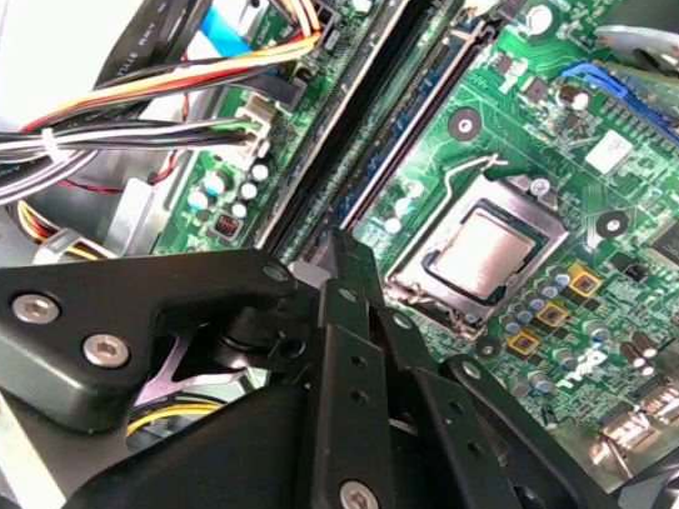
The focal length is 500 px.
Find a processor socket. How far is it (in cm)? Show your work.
Location: (480, 249)
Edge pixels: (422, 313), (527, 195)
Size in pixels = √((527 − 422)² + (313 − 195)²) = 158 px
Actual size ≈ 6.6 cm
Depth = focal length × actual size ÷ size in pixels = 500 × 6.6 ÷ 158 = 20.9 cm
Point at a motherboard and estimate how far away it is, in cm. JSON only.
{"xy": [520, 176], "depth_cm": 18.6}
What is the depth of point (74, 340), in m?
0.073
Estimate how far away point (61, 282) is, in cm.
8.2
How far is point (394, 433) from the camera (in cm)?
9.4
